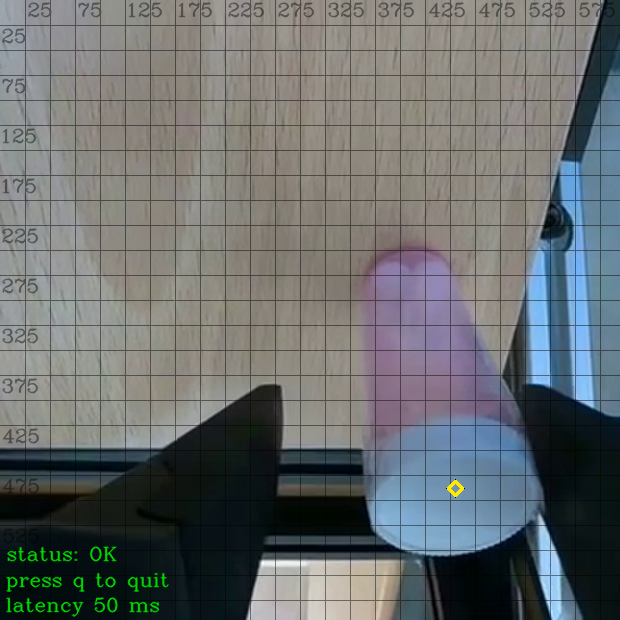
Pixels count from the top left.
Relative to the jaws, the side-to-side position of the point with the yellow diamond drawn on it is 0.2 in to the right.
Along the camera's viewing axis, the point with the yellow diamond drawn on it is 3.2 in out.
